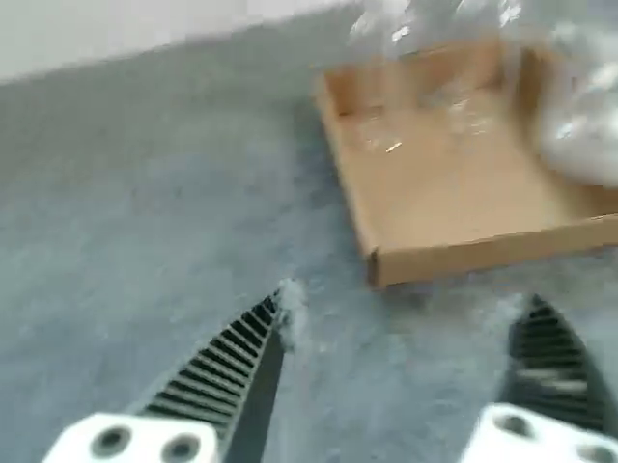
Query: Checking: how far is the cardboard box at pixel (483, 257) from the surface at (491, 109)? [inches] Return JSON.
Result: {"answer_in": 5.6}
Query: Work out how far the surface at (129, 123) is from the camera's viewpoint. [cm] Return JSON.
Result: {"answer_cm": 36.3}
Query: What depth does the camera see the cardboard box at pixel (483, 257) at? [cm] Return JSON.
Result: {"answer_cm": 23.3}
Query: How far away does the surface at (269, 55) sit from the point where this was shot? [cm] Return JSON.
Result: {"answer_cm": 39.3}
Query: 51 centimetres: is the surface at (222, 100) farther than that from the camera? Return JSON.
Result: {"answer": false}
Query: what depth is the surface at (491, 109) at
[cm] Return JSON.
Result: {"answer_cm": 32.1}
